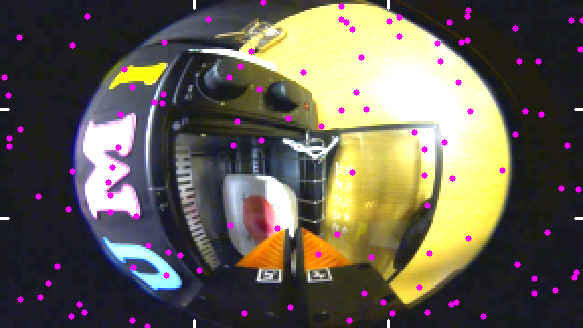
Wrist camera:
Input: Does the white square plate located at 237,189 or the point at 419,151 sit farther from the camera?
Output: The white square plate located at 237,189.
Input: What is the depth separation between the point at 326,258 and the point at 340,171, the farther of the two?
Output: 10.8 centimeters.
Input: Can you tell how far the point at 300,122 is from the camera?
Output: 16.7 centimeters.
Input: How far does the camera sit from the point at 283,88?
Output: 12.5 centimeters.
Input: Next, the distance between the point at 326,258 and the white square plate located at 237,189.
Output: 16.7 centimeters.
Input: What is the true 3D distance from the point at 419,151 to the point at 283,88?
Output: 17.3 centimeters.
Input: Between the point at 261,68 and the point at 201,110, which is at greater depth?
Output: The point at 261,68.
